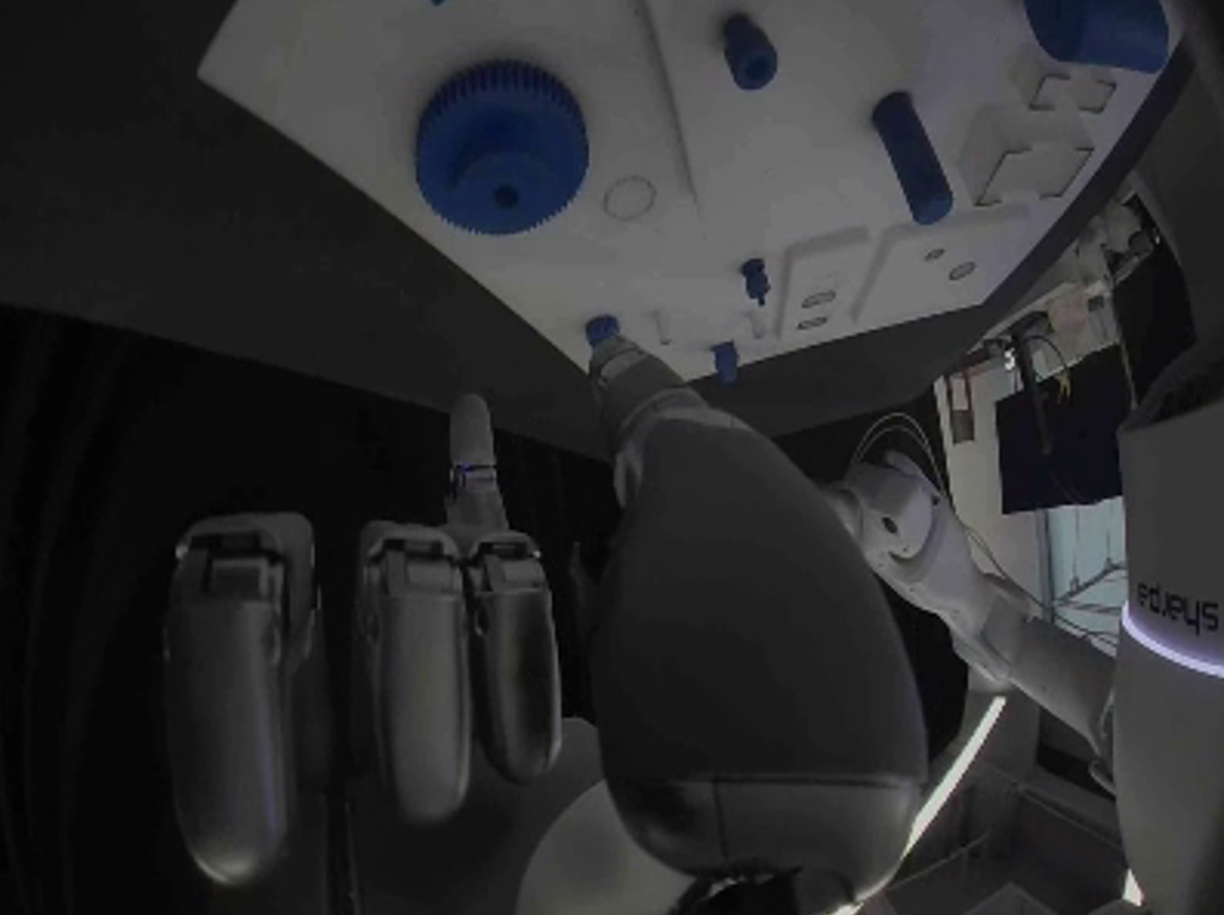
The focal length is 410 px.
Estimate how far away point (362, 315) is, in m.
0.22
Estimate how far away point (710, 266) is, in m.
0.22
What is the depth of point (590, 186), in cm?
15.5
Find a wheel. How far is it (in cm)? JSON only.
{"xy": [501, 146], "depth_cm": 11.0}
